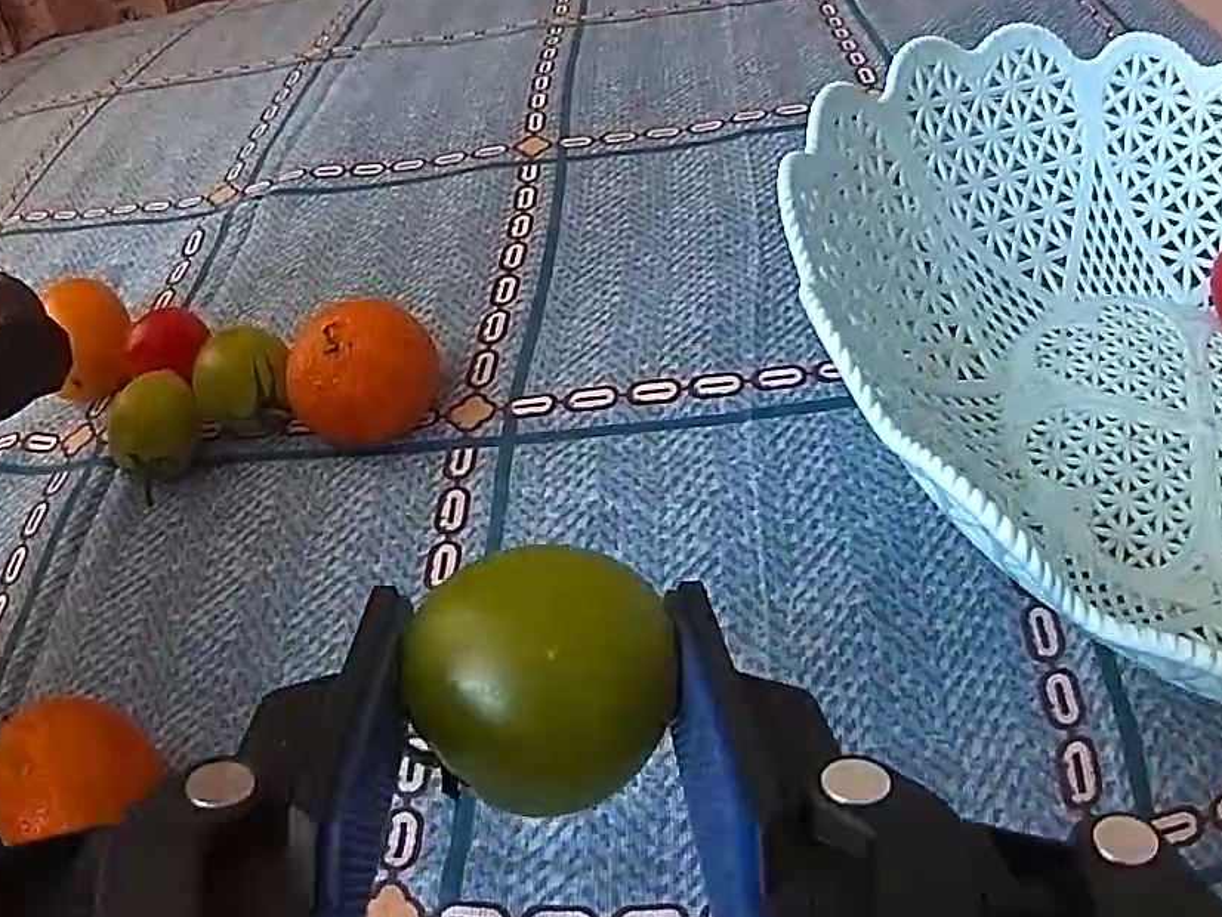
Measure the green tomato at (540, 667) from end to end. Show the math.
Real size: about 3.2 cm
Edges: (450, 578), (640, 767)
Apparent size = sqrt((640 - 450)^2 + (767 - 578)^2) = 268 px
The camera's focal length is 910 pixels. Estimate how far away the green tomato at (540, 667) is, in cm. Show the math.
Depth = focal length * real size / apparent size = 910 * 3.2 / 268 = 10.9 cm
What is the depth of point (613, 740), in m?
0.099
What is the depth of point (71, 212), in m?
0.359
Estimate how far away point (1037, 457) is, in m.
0.180
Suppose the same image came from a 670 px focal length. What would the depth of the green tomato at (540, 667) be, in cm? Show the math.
Depth = focal length * real size / apparent size = 670 * 3.2 / 268 = 8.0 cm
